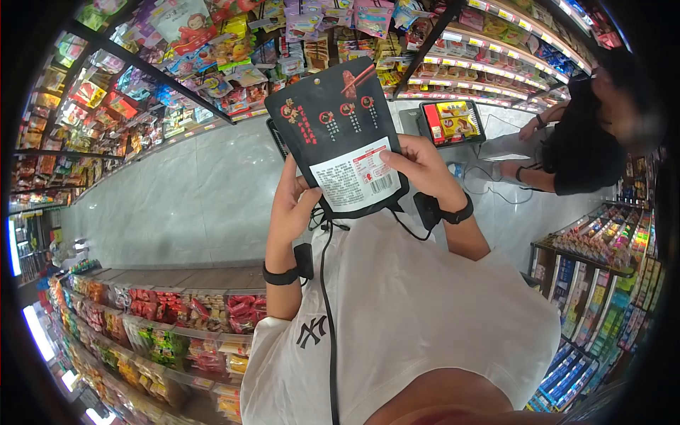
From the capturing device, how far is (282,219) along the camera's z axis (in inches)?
12.15

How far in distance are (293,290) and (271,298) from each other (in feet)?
0.142

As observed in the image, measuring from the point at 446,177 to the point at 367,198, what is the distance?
0.125 meters

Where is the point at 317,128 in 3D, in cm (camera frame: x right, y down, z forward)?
(-3.1, -11.2, 27.6)

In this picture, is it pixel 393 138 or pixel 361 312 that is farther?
pixel 393 138

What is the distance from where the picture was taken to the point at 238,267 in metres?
1.447

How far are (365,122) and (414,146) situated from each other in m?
0.080

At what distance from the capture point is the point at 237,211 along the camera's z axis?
4.697 ft

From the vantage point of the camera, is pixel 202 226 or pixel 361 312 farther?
pixel 202 226

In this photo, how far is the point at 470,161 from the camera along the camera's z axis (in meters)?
1.238

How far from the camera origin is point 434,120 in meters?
1.084

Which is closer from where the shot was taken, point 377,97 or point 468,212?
point 377,97

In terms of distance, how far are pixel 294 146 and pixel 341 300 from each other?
0.222 m

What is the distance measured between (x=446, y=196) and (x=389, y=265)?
0.455ft

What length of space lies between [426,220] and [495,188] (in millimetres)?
1372

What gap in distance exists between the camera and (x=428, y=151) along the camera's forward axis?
11.30 inches

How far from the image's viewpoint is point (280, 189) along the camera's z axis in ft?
1.014

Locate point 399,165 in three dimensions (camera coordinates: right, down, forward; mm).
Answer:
(83, -65, 291)

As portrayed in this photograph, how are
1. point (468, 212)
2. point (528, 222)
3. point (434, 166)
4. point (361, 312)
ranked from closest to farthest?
point (361, 312), point (434, 166), point (468, 212), point (528, 222)

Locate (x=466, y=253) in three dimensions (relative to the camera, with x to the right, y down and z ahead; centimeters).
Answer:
(23.1, 7.6, 34.6)

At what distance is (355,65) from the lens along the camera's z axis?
9.49 inches

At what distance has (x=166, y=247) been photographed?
53.74 inches

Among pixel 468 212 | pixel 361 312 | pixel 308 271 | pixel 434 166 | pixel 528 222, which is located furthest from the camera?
pixel 528 222
